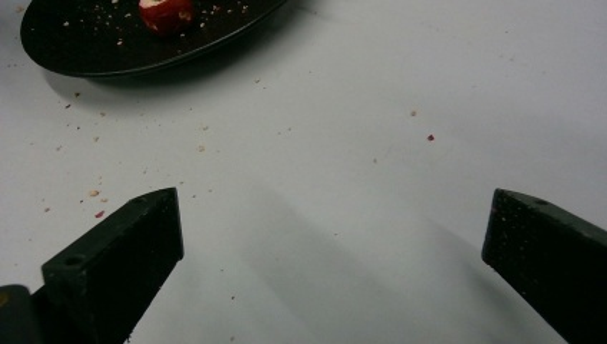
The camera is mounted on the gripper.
* **round black textured plate (x, y):** <86, 58>
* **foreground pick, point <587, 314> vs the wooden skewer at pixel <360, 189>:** Not in frame
